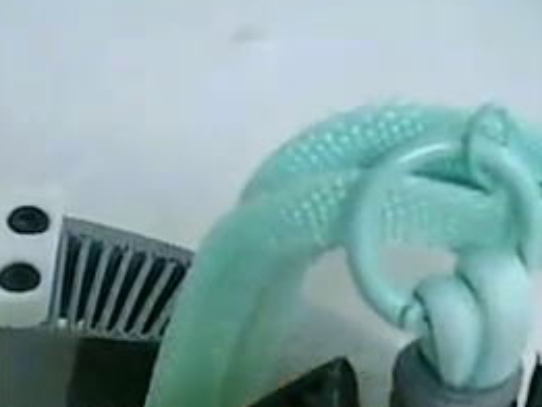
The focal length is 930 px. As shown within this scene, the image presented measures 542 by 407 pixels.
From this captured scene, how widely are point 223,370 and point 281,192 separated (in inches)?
1.43

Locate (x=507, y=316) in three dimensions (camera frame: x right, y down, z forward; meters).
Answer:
(0.029, 0.014, 0.114)

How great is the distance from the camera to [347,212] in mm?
121

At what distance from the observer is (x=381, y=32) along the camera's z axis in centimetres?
47.3

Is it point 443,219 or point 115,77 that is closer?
point 443,219

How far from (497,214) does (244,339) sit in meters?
0.044

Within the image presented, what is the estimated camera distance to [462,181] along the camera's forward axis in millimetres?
124

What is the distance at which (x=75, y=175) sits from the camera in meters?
0.384

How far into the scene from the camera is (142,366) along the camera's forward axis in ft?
0.589

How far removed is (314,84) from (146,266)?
26.8cm

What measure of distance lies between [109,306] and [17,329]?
2.0cm

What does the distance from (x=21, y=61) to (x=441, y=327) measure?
33.6 cm

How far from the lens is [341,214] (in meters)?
0.122

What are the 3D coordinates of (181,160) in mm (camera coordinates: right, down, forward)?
(-36, -17, 398)

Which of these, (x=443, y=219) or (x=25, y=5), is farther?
(x=25, y=5)

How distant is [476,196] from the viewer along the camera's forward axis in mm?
123

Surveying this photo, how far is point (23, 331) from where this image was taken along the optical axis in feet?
0.543

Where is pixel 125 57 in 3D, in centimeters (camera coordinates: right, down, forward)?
(-6.2, -6.4, 43.1)

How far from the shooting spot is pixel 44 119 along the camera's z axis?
400mm
